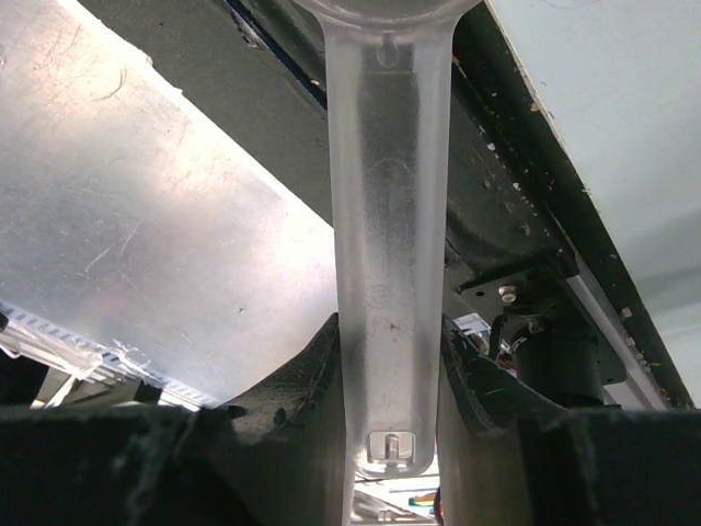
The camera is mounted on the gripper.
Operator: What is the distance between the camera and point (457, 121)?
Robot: The distance between the lens and point (457, 121) is 241 mm.
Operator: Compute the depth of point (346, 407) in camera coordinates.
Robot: In camera coordinates, point (346, 407) has a depth of 117 mm.
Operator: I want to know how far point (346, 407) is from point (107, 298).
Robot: Measured point to point, point (346, 407) and point (107, 298) are 389 mm apart.
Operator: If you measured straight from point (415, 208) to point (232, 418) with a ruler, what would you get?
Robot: The segment joining point (415, 208) and point (232, 418) has a length of 50 mm.
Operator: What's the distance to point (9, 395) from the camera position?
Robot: Point (9, 395) sits 740 mm from the camera.
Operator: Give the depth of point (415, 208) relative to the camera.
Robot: The distance between the lens and point (415, 208) is 93 mm.
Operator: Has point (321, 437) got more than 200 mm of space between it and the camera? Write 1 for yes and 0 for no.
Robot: 0
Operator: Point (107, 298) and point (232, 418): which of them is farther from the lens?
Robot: Between point (107, 298) and point (232, 418), the more distant from the lens is point (107, 298).
